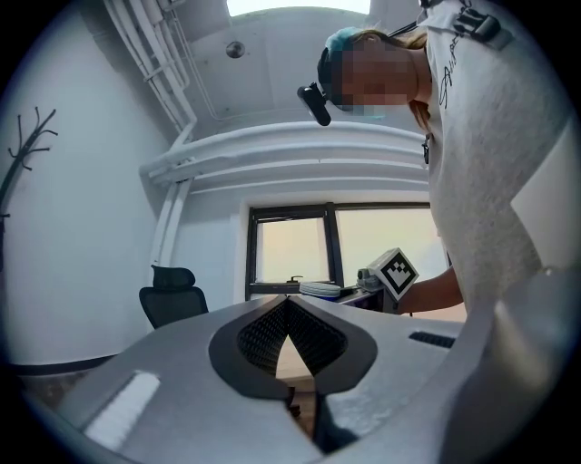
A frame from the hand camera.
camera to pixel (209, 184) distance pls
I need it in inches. Approximately 54 in
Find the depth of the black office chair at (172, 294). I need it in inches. Approximately 25 in
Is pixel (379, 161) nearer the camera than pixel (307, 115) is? Yep
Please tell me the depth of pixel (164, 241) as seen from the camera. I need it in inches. Approximately 39 in
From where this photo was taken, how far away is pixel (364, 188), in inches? Approximately 47 in
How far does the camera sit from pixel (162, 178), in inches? Approximately 45 in
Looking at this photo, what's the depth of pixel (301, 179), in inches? Approximately 51 in
